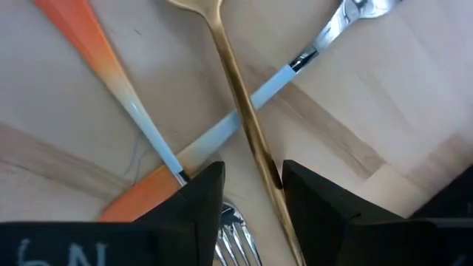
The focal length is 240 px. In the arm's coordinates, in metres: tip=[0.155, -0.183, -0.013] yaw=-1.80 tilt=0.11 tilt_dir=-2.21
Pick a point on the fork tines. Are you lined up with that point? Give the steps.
Fork tines: pixel (236, 236)
Spot straight below the gripper: (258, 172)
Error right in the image ~ -0.010 m
Error up in the image ~ -0.038 m
Image right, in the arm's axes = (cos(yaw), sin(yaw)) = (cos(-1.80), sin(-1.80)) = (-0.227, -0.974)
Image up, in the arm's axes = (-sin(yaw), cos(yaw)) = (0.974, -0.227)
Move = error right * image right + error up * image up = -0.010 * (-0.227, -0.974) + (-0.038) * (0.974, -0.227) = (-0.035, 0.018) m
Goal = tip + move = (0.155, -0.183) + (-0.035, 0.018) = (0.120, -0.165) m
Length of the move = sqrt((-0.035)**2 + 0.018**2) = 0.039 m
Lined up (within 0.02 m)? 0.039 >= 0.02, so no
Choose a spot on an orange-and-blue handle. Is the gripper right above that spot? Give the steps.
Orange-and-blue handle: pixel (118, 81)
Spot straight below the gripper: (258, 172)
Error right in the image ~ -0.051 m
Error up in the image ~ 0.043 m
Image right, in the arm's axes = (cos(yaw), sin(yaw)) = (cos(-1.80), sin(-1.80)) = (-0.227, -0.974)
Image up, in the arm's axes = (-sin(yaw), cos(yaw)) = (0.974, -0.227)
Move = error right * image right + error up * image up = -0.051 * (-0.227, -0.974) + 0.043 * (0.974, -0.227) = (0.053, 0.040) m
Goal = tip + move = (0.155, -0.183) + (0.053, 0.040) = (0.208, -0.143) m
Length of the move = sqrt(0.053**2 + 0.040**2) = 0.066 m
Lined up (within 0.02 m)? 0.066 >= 0.02, so no
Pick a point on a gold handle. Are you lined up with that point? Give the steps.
Gold handle: pixel (240, 96)
Spot straight below the gripper: (258, 172)
Error right in the image ~ -0.009 m
Error up in the image ~ 0.037 m
Image right, in the arm's axes = (cos(yaw), sin(yaw)) = (cos(-1.80), sin(-1.80)) = (-0.227, -0.974)
Image up, in the arm's axes = (-sin(yaw), cos(yaw)) = (0.974, -0.227)
Move = error right * image right + error up * image up = -0.009 * (-0.227, -0.974) + 0.037 * (0.974, -0.227) = (0.038, 0.000) m
Goal = tip + move = (0.155, -0.183) + (0.038, 0.000) = (0.193, -0.183) m
Length of the move = sqrt(0.038**2 + 0.000**2) = 0.038 m
Lined up (within 0.02 m)? 0.038 >= 0.02, so no
